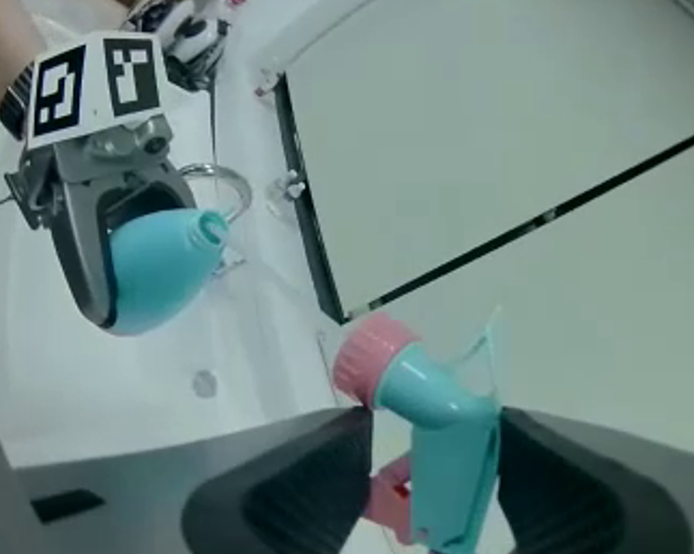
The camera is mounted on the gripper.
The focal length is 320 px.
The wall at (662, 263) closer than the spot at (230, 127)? Yes
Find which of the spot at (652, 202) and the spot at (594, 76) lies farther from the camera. spot at (594, 76)
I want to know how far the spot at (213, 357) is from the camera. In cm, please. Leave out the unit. 64
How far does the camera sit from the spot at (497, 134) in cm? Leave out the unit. 111
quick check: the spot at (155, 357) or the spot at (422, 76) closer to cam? spot at (155, 357)
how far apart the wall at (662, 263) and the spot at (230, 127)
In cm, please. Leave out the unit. 217
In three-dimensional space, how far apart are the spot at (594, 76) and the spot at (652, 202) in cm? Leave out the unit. 58
